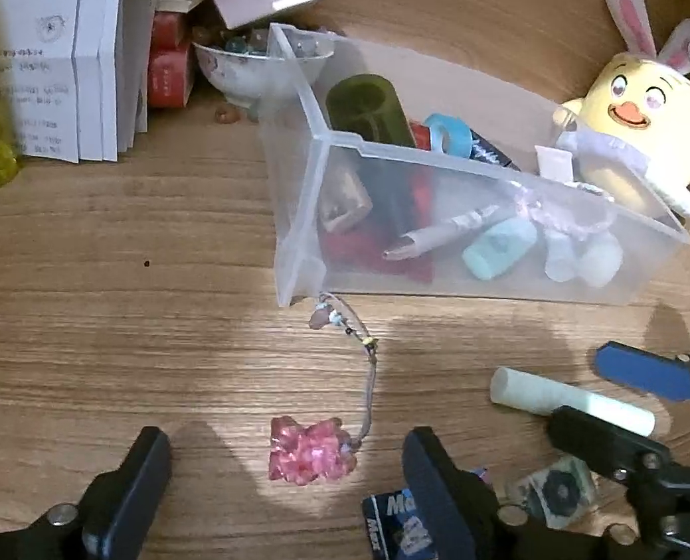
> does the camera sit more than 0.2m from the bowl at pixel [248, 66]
yes
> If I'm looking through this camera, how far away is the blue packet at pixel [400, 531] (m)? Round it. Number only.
0.11
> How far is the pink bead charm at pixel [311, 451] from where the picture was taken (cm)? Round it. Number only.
13
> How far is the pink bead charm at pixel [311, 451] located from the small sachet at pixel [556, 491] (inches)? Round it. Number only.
4
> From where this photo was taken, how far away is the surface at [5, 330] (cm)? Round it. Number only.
12
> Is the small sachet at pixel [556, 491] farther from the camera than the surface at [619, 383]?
no
